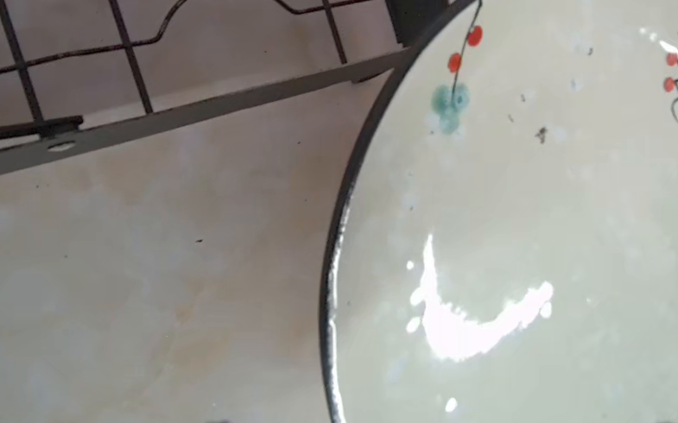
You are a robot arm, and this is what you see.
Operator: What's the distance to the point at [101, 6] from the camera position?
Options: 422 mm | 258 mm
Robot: 258 mm
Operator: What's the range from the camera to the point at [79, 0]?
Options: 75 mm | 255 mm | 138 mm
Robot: 255 mm
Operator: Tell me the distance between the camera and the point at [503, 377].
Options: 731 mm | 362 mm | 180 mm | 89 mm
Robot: 180 mm
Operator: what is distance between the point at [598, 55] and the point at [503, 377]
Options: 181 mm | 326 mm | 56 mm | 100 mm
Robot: 100 mm
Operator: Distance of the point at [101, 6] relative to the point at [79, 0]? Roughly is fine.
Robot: 8 mm
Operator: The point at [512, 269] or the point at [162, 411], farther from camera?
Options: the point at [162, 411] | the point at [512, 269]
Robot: the point at [162, 411]
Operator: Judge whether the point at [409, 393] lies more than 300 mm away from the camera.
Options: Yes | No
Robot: No
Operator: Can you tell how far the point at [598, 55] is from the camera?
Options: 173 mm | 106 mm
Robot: 173 mm
